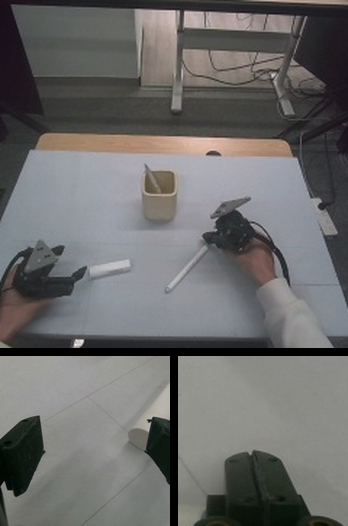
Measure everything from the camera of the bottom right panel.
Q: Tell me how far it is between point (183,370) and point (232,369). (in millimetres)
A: approx 22 millimetres
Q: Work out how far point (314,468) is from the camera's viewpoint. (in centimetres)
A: Roughly 12.2 centimetres from the viewpoint.
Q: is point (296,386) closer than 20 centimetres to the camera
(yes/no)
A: Yes
